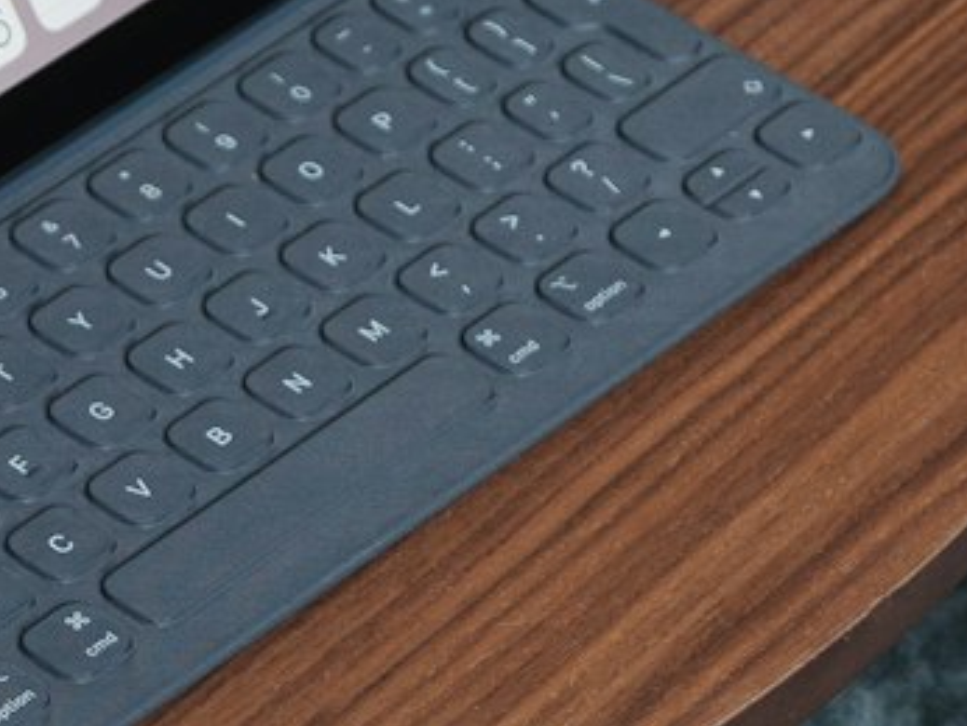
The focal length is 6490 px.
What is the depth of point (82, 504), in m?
1.05
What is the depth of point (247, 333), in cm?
107.9
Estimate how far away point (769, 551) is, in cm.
103.9
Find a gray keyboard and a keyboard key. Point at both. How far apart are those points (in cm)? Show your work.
Gray keyboard: at (155, 400), depth ≈ 107.0 cm
Keyboard key: at (294, 492), depth ≈ 105.1 cm
Difference in the image plane ≈ 2.7 cm
Depth difference = 107.0 - 105.1 = 1.9 cm
Total distance = √(difference in the image plane² + depth difference²) = √(2.7² + 1.9²) = 3.3 cm
